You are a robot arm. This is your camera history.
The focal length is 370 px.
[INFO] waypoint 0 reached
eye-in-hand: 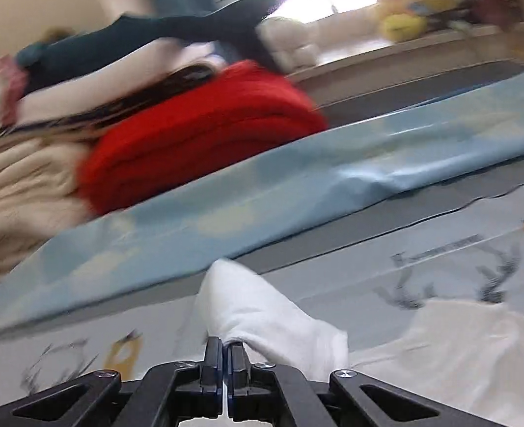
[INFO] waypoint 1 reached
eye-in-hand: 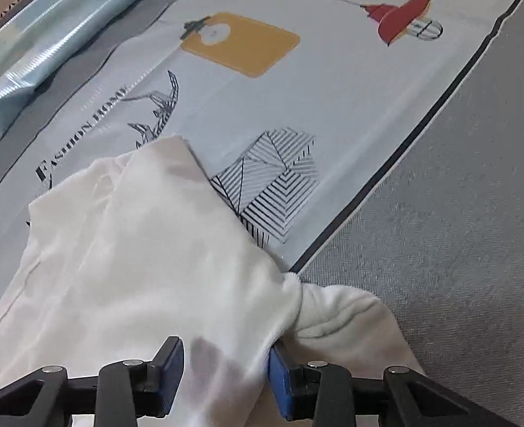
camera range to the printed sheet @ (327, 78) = 10.1 inches
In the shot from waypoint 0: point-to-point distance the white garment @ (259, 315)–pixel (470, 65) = 52.7 inches
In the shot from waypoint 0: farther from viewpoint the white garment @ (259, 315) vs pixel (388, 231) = pixel (388, 231)
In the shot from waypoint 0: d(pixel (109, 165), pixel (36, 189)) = 11.0 inches
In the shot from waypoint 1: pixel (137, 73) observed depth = 13.2 inches
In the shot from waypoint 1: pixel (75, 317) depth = 8.1 inches
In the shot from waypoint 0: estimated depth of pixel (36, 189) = 33.9 inches
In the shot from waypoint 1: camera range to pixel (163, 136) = 11.0 inches
